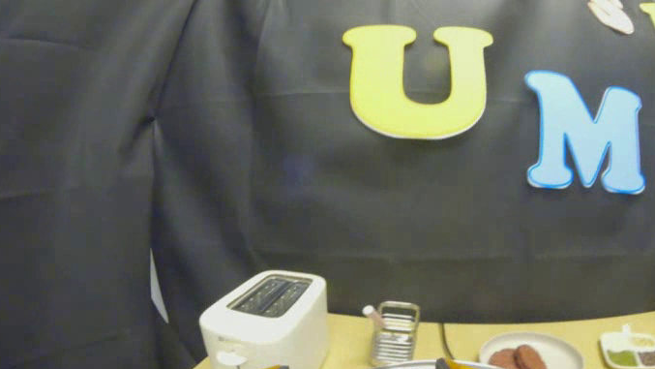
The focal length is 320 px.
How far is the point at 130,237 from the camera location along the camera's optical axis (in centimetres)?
64.6

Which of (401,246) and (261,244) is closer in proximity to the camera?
(401,246)

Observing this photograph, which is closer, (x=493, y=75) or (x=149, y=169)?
(x=493, y=75)

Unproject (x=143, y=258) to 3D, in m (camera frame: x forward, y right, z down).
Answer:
(0.672, -0.477, 0.195)

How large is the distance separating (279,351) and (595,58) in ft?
3.326

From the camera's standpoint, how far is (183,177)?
2.460ft

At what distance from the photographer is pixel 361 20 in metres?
0.676

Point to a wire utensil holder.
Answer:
(396,331)

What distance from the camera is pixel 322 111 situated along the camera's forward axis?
0.696 meters

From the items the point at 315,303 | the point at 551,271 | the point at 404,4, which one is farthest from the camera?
the point at 404,4

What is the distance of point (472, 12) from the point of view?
61.4 cm

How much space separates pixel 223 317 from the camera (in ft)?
1.143

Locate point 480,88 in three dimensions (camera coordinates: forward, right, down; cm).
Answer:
(61.3, 33.7, -25.8)

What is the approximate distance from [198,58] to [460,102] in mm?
693

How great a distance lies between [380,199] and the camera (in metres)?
0.677

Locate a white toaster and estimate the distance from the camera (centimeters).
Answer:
(263, 325), 33.6 centimeters

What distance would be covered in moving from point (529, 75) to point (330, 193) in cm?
58.2

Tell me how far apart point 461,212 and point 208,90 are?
0.713 m

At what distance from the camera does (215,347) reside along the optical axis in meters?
0.314
